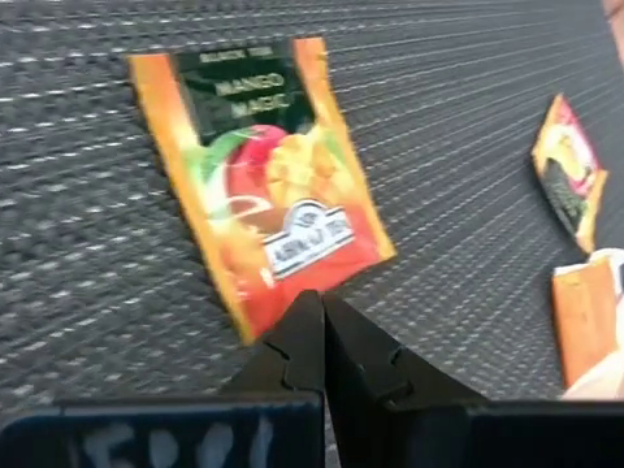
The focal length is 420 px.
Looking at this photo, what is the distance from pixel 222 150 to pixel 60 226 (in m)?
0.045

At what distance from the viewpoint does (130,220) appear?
9.9cm

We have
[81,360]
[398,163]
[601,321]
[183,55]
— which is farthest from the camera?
[601,321]

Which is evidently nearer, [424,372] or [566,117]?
[424,372]

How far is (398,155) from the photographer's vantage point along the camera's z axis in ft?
0.534

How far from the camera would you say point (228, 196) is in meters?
0.112

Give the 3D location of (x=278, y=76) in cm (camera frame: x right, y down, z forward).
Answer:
(-1.0, -4.9, 13.0)

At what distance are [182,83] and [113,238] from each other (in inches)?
1.76

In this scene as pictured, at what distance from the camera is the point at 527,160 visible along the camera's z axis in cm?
22.7

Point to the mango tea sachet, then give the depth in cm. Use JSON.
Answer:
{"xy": [263, 195], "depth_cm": 11.8}

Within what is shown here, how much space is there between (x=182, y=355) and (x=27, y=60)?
0.076 meters

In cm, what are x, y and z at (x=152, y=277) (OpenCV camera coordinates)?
(-3.9, 1.1, 10.0)

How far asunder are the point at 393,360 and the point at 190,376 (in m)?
0.056

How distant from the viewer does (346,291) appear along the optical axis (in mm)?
136

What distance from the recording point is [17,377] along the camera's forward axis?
80mm

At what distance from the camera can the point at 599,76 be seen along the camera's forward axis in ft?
1.033

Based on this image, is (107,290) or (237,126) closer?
(107,290)

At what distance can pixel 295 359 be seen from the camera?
0.069m
